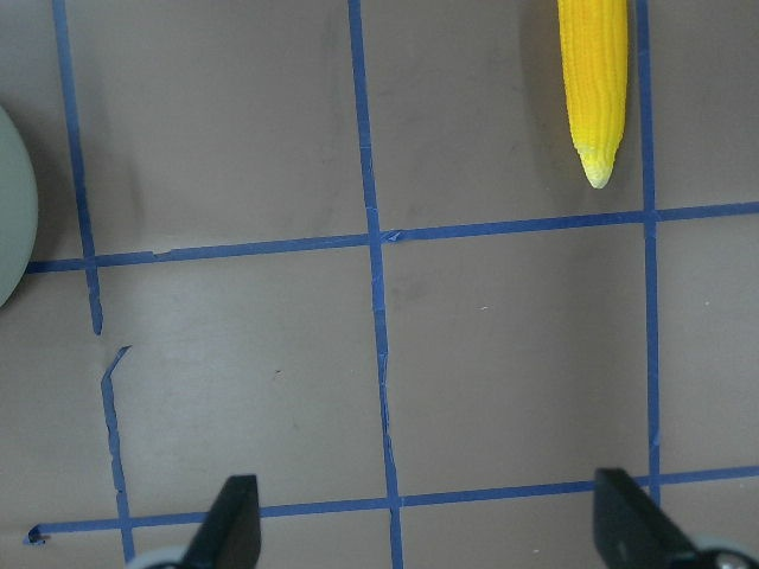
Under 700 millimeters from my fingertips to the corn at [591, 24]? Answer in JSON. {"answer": true}
